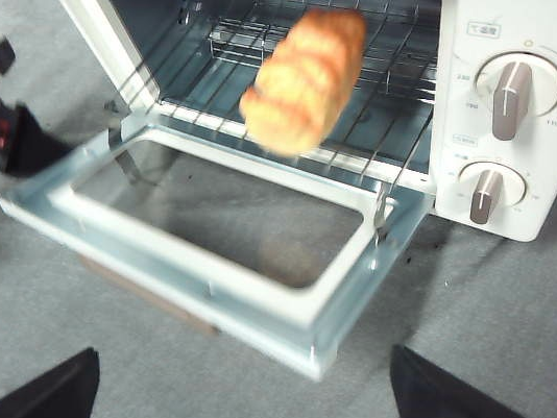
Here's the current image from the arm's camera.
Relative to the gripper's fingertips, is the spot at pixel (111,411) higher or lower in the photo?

lower

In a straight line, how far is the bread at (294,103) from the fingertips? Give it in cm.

21.1 centimetres

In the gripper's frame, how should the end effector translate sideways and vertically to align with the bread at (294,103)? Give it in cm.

3.1 centimetres to the right; 5.0 centimetres up

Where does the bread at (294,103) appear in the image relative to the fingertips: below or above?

above

